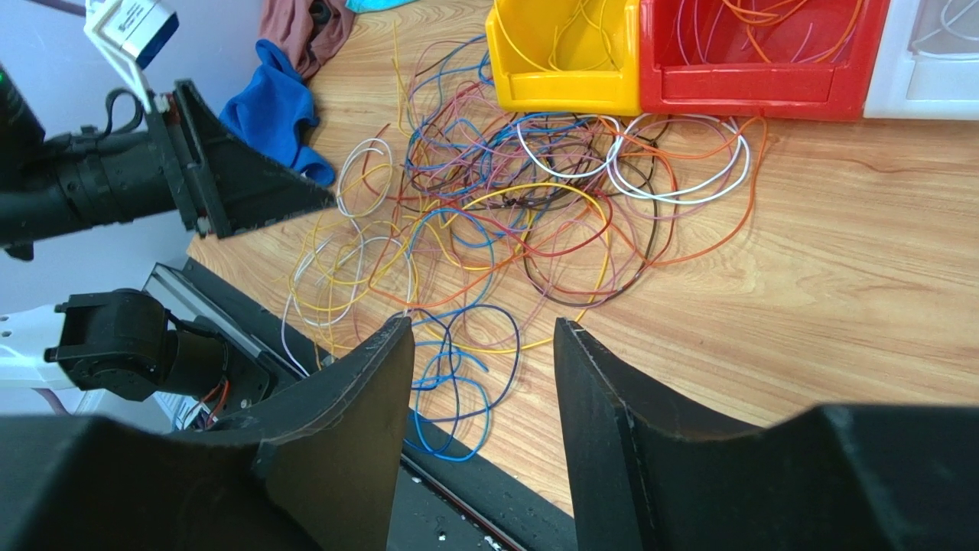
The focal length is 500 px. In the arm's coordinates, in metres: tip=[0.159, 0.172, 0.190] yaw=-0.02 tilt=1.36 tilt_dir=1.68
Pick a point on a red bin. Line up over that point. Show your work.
Red bin: at (705, 71)
Where the gripper would land: (649, 413)
Error right in the image: about 0.075 m
Error up in the image: about 0.183 m
Image right, in the arm's axes = (cos(yaw), sin(yaw)) = (cos(-0.02), sin(-0.02)) = (1.000, -0.020)
Image up, in the arm's axes = (-sin(yaw), cos(yaw)) = (0.020, 1.000)
Move = error right * image right + error up * image up = 0.075 * (1.000, -0.020) + 0.183 * (0.020, 1.000) = (0.079, 0.181) m
Target = tip + move = (0.159, 0.172) + (0.079, 0.181) = (0.238, 0.353) m
Distance to move = sqrt(0.079^2 + 0.181^2) = 0.197 m
Lined up to begin with (within 0.02 m)? 0.197 >= 0.02, so no
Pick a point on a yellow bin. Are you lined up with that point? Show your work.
Yellow bin: at (562, 40)
Where the gripper would land: (649, 413)
Error right in the image: about -0.018 m
Error up in the image: about 0.292 m
Image right, in the arm's axes = (cos(yaw), sin(yaw)) = (cos(-0.02), sin(-0.02)) = (1.000, -0.020)
Image up, in the arm's axes = (-sin(yaw), cos(yaw)) = (0.020, 1.000)
Move = error right * image right + error up * image up = -0.018 * (1.000, -0.020) + 0.292 * (0.020, 1.000) = (-0.012, 0.292) m
Target = tip + move = (0.159, 0.172) + (-0.012, 0.292) = (0.147, 0.464) m
Distance to move = sqrt((-0.012)^2 + 0.292^2) = 0.292 m
Lined up (within 0.02 m)? 0.292 >= 0.02, so no
